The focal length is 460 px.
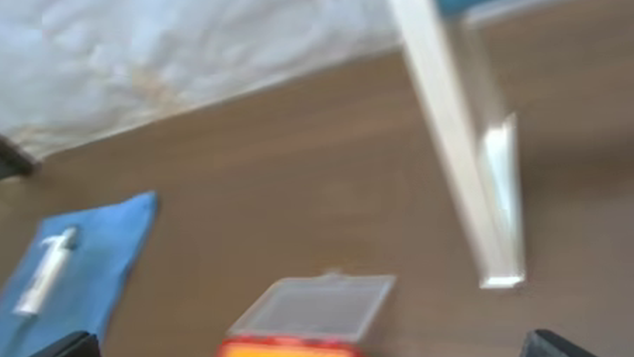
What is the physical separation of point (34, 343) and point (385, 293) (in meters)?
0.506

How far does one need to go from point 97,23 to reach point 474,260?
24.55 inches

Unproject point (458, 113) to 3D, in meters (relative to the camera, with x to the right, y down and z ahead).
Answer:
(0.081, -0.037, 0.265)

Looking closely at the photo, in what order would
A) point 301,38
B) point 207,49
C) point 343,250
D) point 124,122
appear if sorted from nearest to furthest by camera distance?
point 343,250, point 301,38, point 207,49, point 124,122

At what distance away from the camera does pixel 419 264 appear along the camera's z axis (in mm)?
401

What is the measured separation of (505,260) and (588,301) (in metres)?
0.060

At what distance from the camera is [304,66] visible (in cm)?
66.6

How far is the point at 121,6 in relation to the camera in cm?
65.1

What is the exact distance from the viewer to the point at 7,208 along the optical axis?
939 millimetres

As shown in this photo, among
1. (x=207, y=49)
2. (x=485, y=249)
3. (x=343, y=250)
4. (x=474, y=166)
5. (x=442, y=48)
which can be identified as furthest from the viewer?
(x=207, y=49)

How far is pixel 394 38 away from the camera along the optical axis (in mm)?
598

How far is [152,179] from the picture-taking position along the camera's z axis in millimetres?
714

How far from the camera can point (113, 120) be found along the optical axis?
854 mm

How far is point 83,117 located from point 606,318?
875 mm

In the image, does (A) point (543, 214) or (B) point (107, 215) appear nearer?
(A) point (543, 214)

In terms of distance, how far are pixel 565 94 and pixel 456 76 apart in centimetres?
23.7

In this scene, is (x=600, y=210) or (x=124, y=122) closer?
(x=600, y=210)

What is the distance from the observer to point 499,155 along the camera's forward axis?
40.8 cm

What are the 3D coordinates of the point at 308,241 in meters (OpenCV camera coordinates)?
(-0.009, 0.066, 0.480)

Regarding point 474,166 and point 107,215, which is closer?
point 474,166

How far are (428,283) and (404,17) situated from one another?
23.0 cm

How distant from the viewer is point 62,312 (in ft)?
2.024

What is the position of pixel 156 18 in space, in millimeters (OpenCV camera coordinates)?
(-227, -226, 655)
